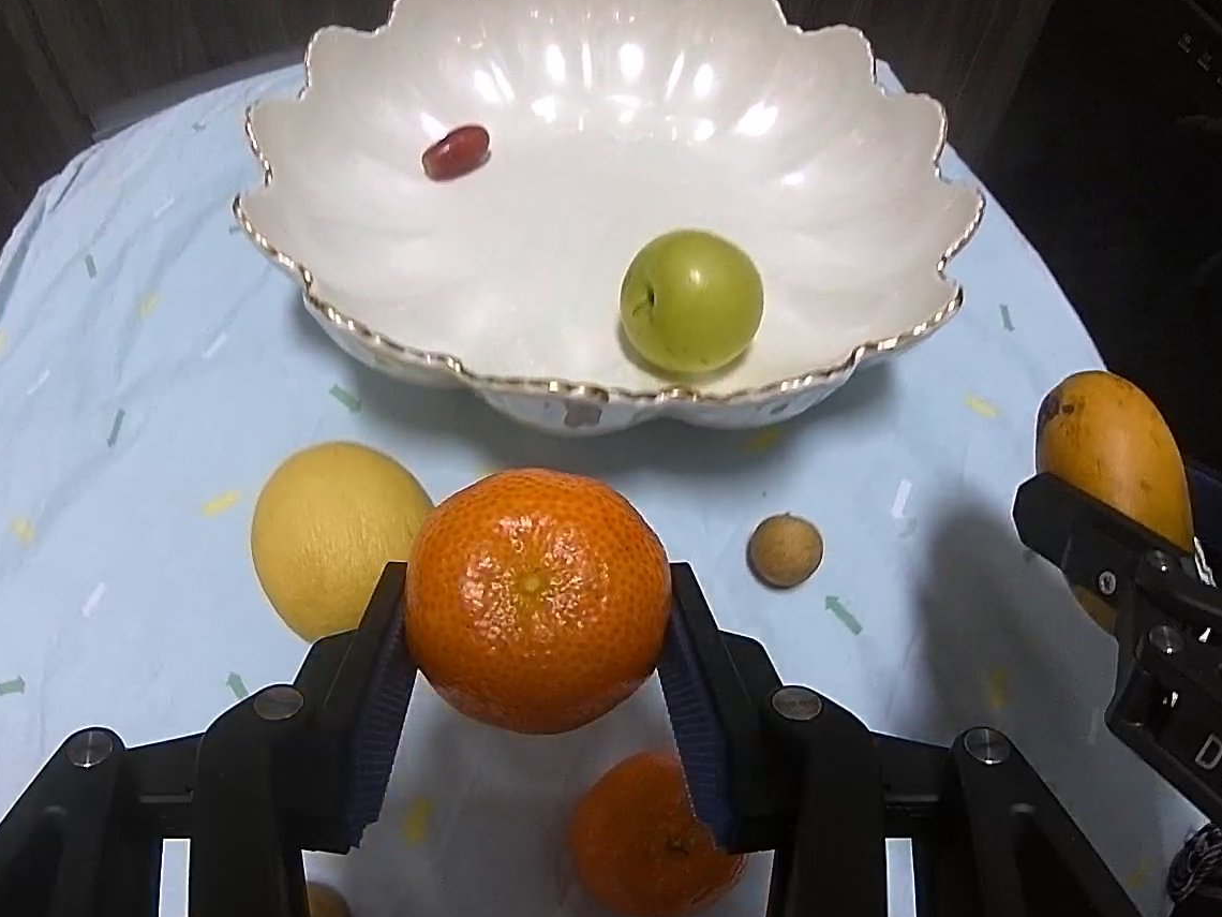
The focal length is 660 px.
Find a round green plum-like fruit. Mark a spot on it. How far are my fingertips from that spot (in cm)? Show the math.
Where the fingertips would meet: pixel (534, 584), depth ~ 13.1 cm
Round green plum-like fruit: pixel (691, 298), depth ~ 19.7 cm
Ahead = object depth - fingertip depth = 19.7 - 13.1 = 6.6 cm
Right of the fingertips ~ 4.8 cm
Down from the fingertips ~ -7.0 cm
Distance = sqrt(ahead**2 + right**2 + down**2) = sqrt(6.6**2 + 4.8**2 + (-7.0)**2) = 10.8 cm
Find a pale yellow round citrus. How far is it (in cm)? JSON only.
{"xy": [330, 532], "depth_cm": 15.9}
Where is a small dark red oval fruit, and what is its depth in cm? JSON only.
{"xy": [456, 153], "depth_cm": 27.7}
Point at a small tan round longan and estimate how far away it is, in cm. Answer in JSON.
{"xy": [786, 550], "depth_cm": 18.5}
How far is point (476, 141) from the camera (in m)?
0.280
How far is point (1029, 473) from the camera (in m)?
0.206
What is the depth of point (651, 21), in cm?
30.1
